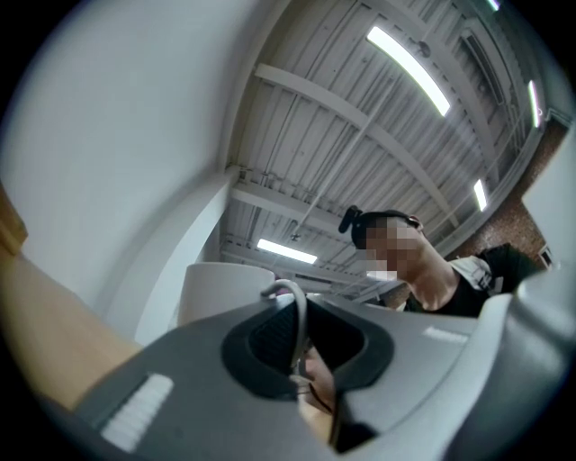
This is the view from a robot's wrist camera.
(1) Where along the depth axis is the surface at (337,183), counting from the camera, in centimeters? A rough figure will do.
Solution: Approximately 196 cm.
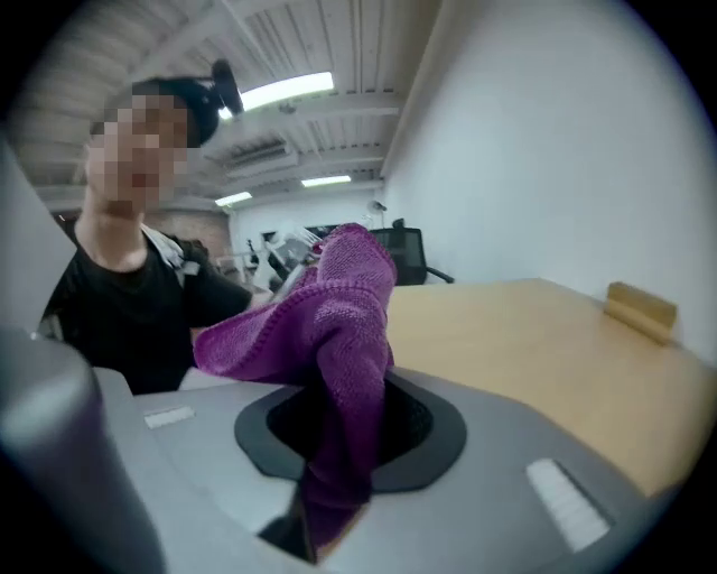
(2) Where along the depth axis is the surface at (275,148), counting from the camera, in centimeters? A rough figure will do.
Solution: Approximately 240 cm.
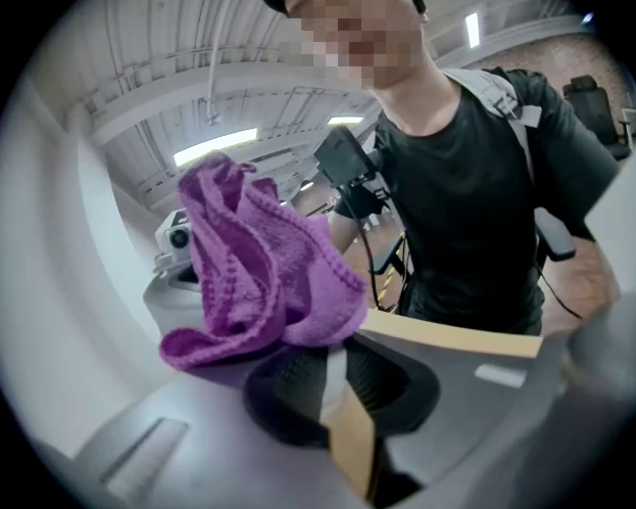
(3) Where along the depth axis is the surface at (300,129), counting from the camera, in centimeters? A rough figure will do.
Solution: Approximately 300 cm.
